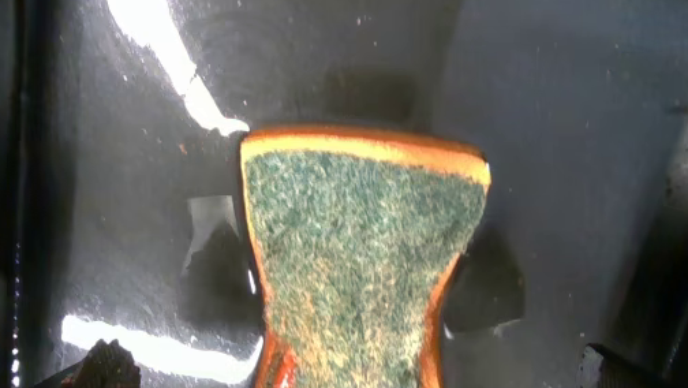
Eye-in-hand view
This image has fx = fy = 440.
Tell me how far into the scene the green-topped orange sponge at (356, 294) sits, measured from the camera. 0.10 metres
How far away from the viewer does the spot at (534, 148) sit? 0.11 metres
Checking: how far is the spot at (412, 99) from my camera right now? 0.11 metres
